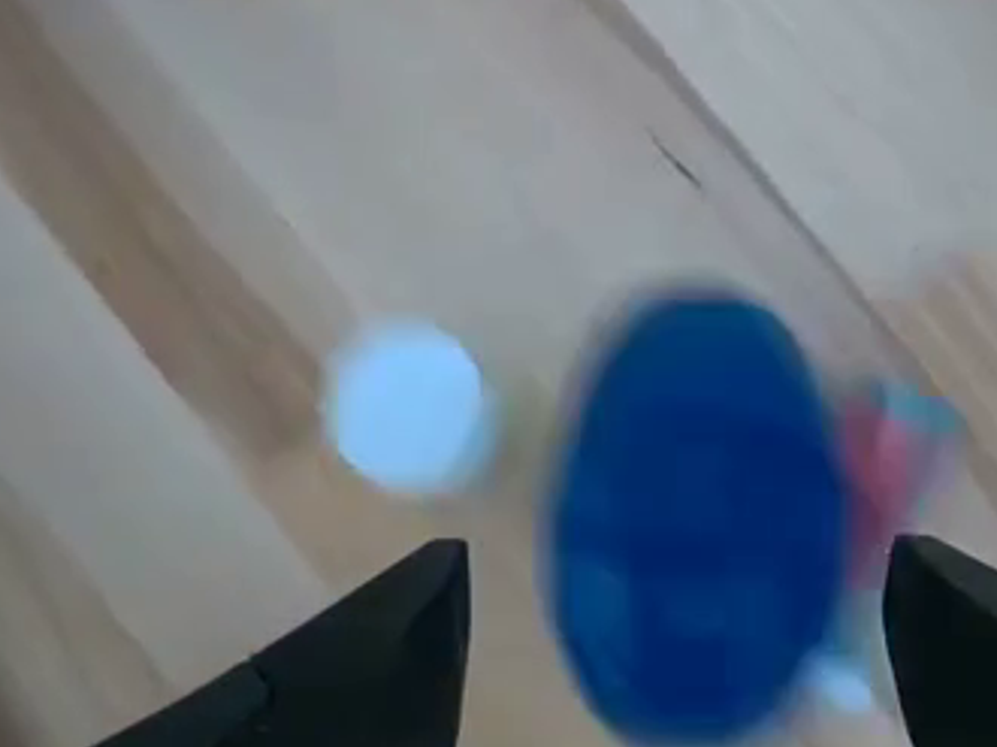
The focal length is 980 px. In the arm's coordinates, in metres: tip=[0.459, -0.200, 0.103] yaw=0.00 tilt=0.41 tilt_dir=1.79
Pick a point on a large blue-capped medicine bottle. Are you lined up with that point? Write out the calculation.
Large blue-capped medicine bottle: pixel (702, 524)
Where the gripper would land: (685, 570)
Gap right in the picture ≈ 0.002 m
Gap up in the picture ≈ 0.005 m
Picture right, in the arm's axes = (cos(yaw), sin(yaw)) = (cos(0.00), sin(0.00)) = (1.000, 0.000)
Picture up, in the arm's axes = (-sin(yaw), cos(yaw)) = (0.000, 1.000)
Move = gap right · picture right + gap up · picture up = 0.002 · (1.000, 0.000) + 0.005 · (0.000, 1.000) = (0.002, 0.005) m
Target = tip + move = (0.459, -0.200) + (0.002, 0.005) = (0.461, -0.195) m
Distance to move = √(0.002² + 0.005²) = 0.005 m
Lined up (within 0.02 m)? 0.005 < 0.02, so yes
